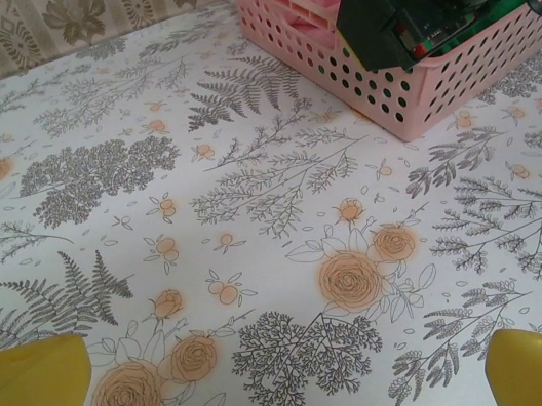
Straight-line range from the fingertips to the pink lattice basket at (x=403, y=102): 9.7 in.
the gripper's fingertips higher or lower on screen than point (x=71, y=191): Lower.
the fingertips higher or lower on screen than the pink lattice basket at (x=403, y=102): Lower.
